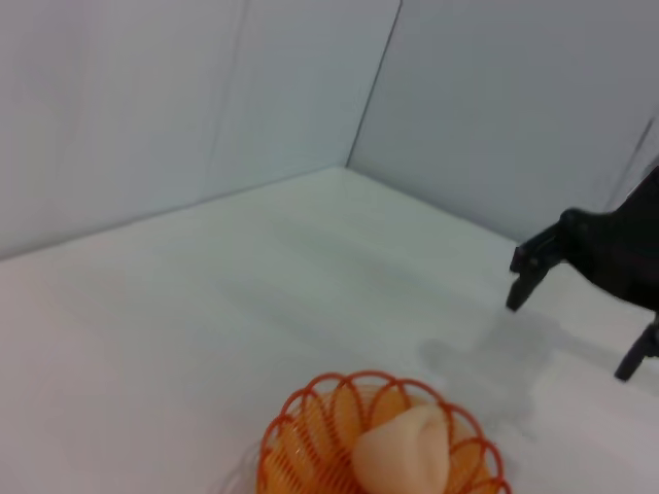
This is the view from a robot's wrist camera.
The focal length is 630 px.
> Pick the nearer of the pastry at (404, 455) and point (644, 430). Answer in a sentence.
Of point (644, 430) and the pastry at (404, 455), the one nearer the lens is the pastry at (404, 455).
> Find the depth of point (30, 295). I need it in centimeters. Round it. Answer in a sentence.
Point (30, 295) sits 46 cm from the camera.
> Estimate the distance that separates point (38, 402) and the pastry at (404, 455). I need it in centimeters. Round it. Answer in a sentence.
The vector from point (38, 402) to the pastry at (404, 455) has a length of 21 cm.
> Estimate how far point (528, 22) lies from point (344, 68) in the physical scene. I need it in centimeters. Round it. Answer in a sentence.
The real-world distance between point (344, 68) and point (528, 22) is approximately 26 cm.
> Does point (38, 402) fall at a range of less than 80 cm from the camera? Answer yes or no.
yes
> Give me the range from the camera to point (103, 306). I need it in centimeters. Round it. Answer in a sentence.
Point (103, 306) has a depth from the camera of 48 cm.
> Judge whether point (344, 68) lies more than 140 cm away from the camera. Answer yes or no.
no
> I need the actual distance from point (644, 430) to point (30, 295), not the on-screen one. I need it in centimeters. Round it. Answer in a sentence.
The 3D distance between point (644, 430) and point (30, 295) comes to 52 cm.
